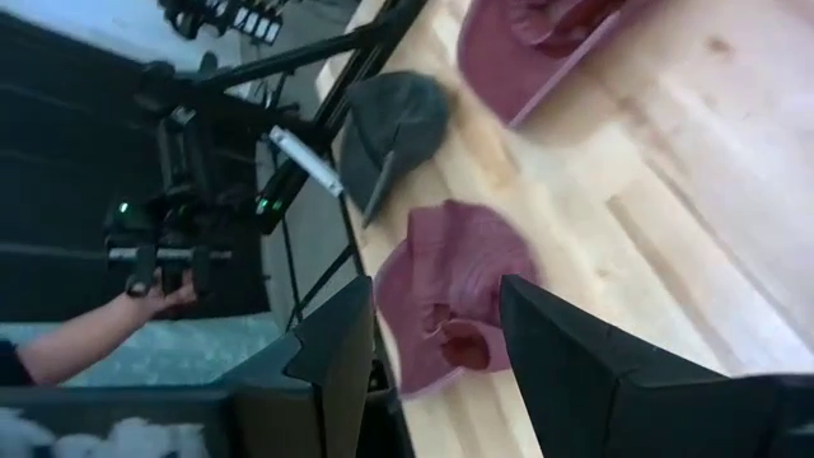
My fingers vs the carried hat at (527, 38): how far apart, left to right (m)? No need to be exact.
right by 0.11 metres
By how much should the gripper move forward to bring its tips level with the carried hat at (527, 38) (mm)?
349 millimetres
